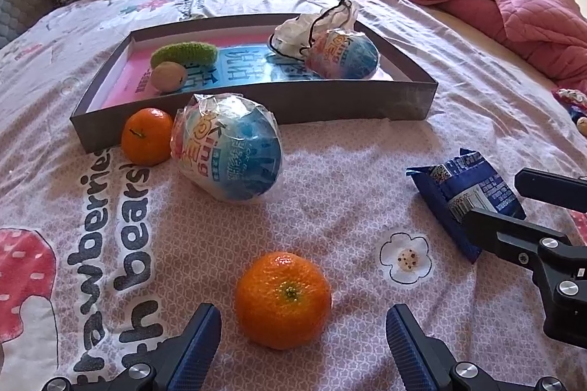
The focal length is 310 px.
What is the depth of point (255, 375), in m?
0.12
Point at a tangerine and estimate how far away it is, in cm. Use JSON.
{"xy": [281, 299], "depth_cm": 11.6}
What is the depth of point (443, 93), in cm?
29.4
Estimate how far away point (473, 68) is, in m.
0.36
